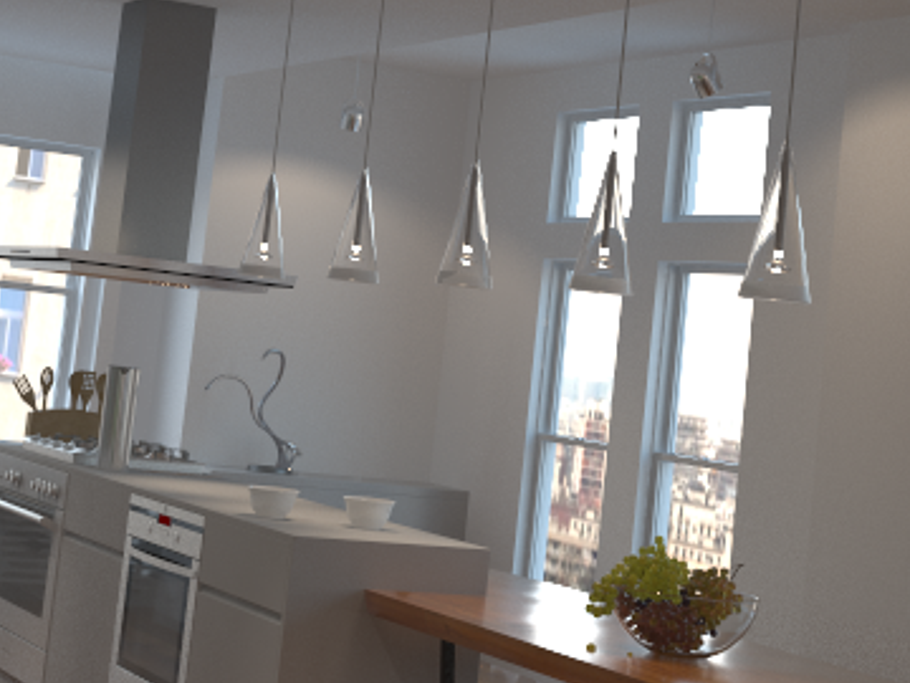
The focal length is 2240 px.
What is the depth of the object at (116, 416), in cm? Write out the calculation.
Opposite edges: (124, 364), (112, 470)
Actual size ≈ 36.7 cm
Size in pixels = sqrt((124 - 112)^2 + (470 - 364)^2) = 107 px
Distance = focal length * actual size / size in pixels = 2240 * 36.7 / 107 = 768.3 cm
